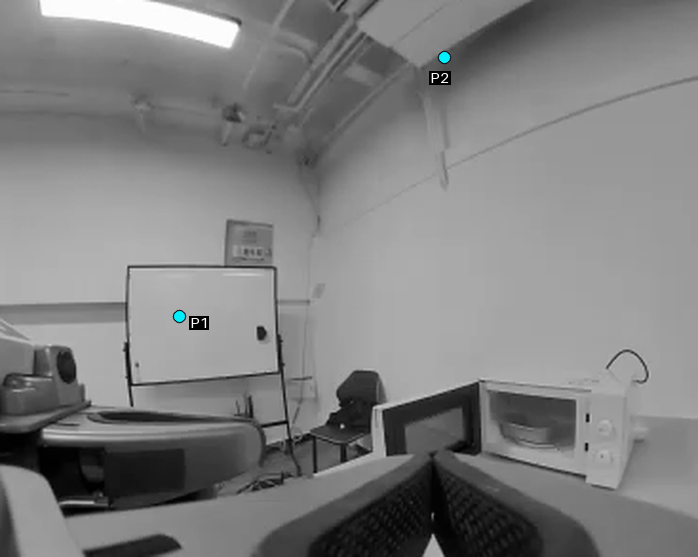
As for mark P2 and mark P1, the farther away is mark P1.
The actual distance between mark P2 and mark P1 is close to 256 cm.
